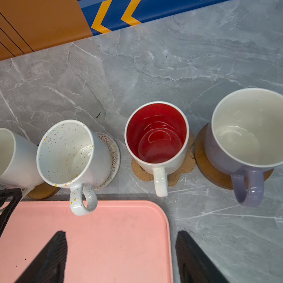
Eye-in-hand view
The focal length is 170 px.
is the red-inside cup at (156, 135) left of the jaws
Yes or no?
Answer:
no
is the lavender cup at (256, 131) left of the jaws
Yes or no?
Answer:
no
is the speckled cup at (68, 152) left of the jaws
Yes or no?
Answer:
yes
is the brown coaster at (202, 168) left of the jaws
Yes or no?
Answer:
no
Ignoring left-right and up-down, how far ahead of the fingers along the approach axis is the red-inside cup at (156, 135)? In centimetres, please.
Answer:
21.1 centimetres
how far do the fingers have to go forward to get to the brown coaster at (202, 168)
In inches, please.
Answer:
6.3 inches
